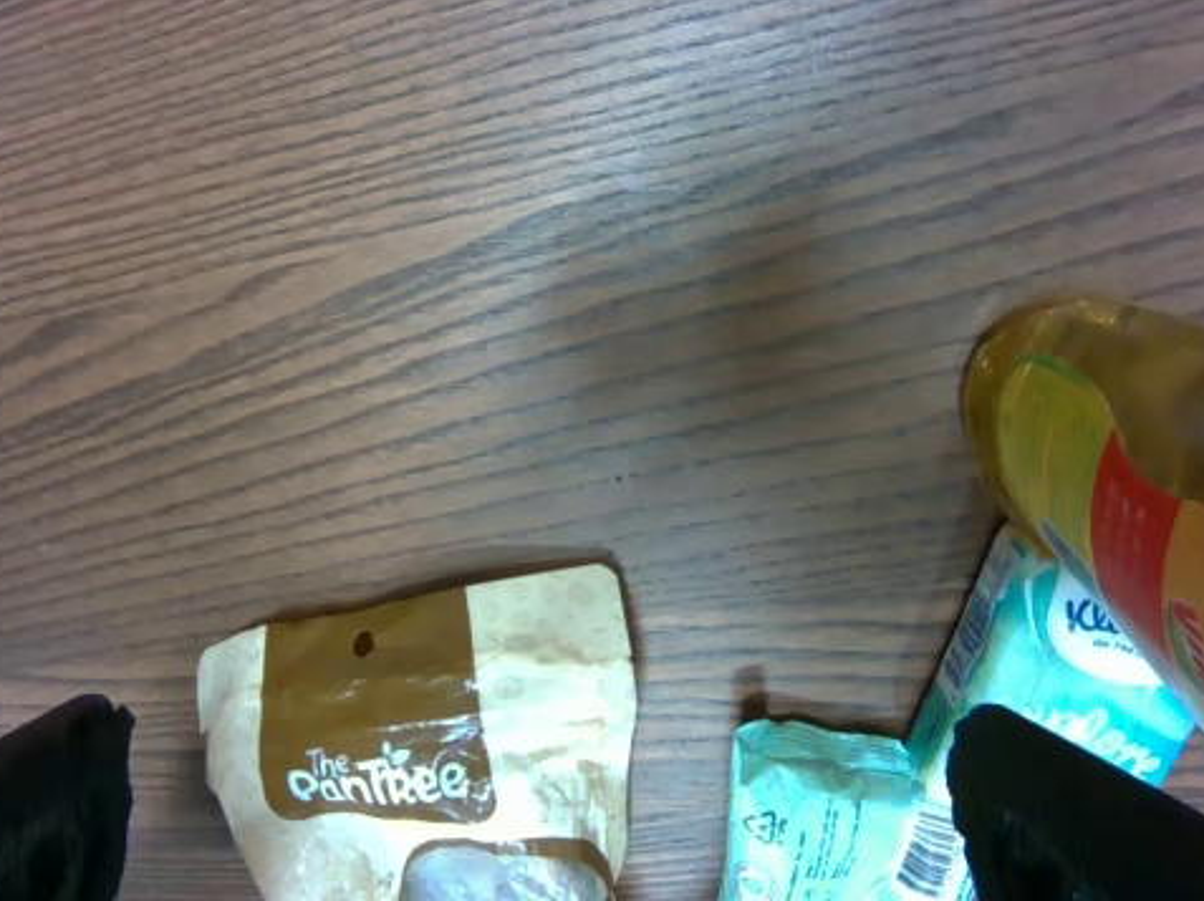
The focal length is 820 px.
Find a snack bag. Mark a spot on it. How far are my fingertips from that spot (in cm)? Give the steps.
Where the fingertips would meet: at (558, 744), depth ≈ 9.5 cm
Snack bag: at (420, 720), depth ≈ 23.2 cm
Forward = object depth - fingertip depth = 23.2 - 9.5 = 13.7 cm
Right of the fingertips ≈ -4.0 cm
Down from the fingertips ≈ 4.4 cm
Total distance = √(forward² + right² + down²) = √(13.7² + (-4.0)² + 4.4²) = 14.9 cm
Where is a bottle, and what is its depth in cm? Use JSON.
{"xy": [1177, 450], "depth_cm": 11.5}
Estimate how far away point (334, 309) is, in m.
0.23
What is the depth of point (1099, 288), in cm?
19.3
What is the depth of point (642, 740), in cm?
25.7
